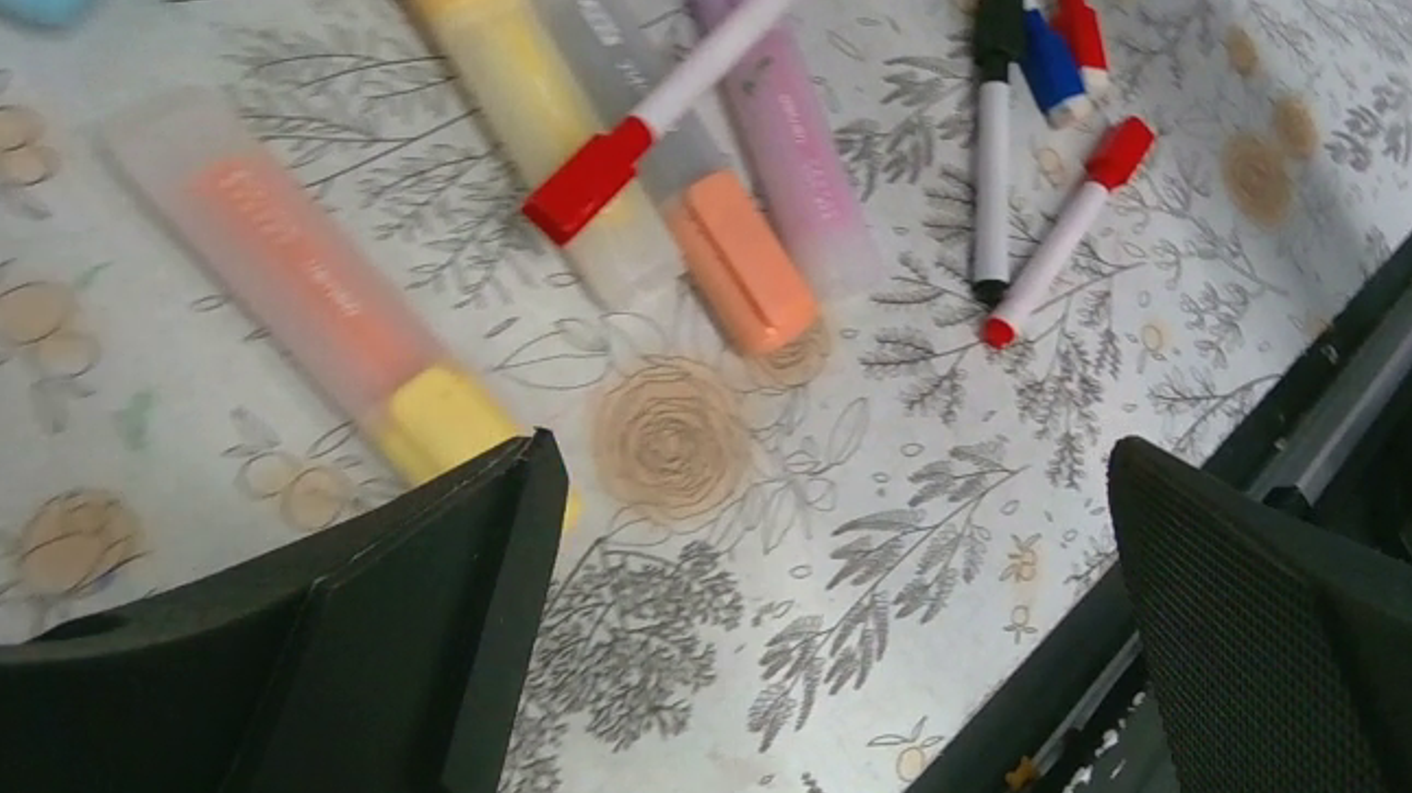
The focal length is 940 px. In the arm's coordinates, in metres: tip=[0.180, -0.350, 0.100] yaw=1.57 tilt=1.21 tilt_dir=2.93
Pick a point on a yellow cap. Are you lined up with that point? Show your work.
Yellow cap: at (444, 422)
Where the gripper would land, going straight down: (648, 497)
Gap right in the image ≈ -0.049 m
Gap up in the image ≈ 0.010 m
Image right, in the arm's axes = (cos(yaw), sin(yaw)) = (cos(1.57), sin(1.57)) = (0.001, 1.000)
Image up, in the arm's axes = (-sin(yaw), cos(yaw)) = (-1.000, 0.001)
Move = gap right * image right + gap up * image up = -0.049 * (0.001, 1.000) + 0.010 * (-1.000, 0.001) = (-0.010, -0.049) m
Target = tip + move = (0.180, -0.350) + (-0.010, -0.049) = (0.170, -0.399) m
Length of the move = sqrt((-0.010)^2 + (-0.049)^2) = 0.050 m
Lined up (within 0.02 m)? 0.050 >= 0.02, so no
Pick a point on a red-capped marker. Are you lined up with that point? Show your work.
Red-capped marker: at (667, 90)
Where the gripper would land, going straight down: (648, 497)
Gap right in the image ≈ -0.010 m, ignoring height (the point only appears right of the landing spot because of the viewpoint)
Gap up in the image ≈ 0.092 m
Image right, in the arm's axes = (cos(yaw), sin(yaw)) = (cos(1.57), sin(1.57)) = (0.001, 1.000)
Image up, in the arm's axes = (-sin(yaw), cos(yaw)) = (-1.000, 0.001)
Move = gap right * image right + gap up * image up = -0.010 * (0.001, 1.000) + 0.092 * (-1.000, 0.001) = (-0.092, -0.010) m
Target = tip + move = (0.180, -0.350) + (-0.092, -0.010) = (0.088, -0.360) m
Length of the move = sqrt((-0.092)^2 + (-0.010)^2) = 0.093 m
Lined up (within 0.02 m)? 0.093 >= 0.02, so no
